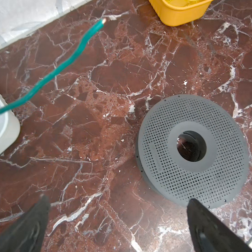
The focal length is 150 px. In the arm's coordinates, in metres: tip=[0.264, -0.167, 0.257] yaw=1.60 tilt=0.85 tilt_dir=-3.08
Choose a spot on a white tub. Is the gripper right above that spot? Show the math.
White tub: pixel (11, 136)
Where the gripper would land: (120, 193)
Gap right in the picture ≈ -0.238 m
Gap up in the picture ≈ 0.110 m
Picture right, in the arm's axes = (cos(yaw), sin(yaw)) = (cos(1.60), sin(1.60)) = (-0.029, 1.000)
Picture up, in the arm's axes = (-sin(yaw), cos(yaw)) = (-1.000, -0.029)
Move = gap right × picture right + gap up × picture up = -0.238 × (-0.029, 1.000) + 0.110 × (-1.000, -0.029) = (-0.103, -0.241) m
New position = tip + move = (0.264, -0.167) + (-0.103, -0.241) = (0.161, -0.408) m
Length of the move = √((-0.103)² + (-0.241)²) = 0.262 m
Lined up (within 0.02 m)? 0.262 ≥ 0.02, so no
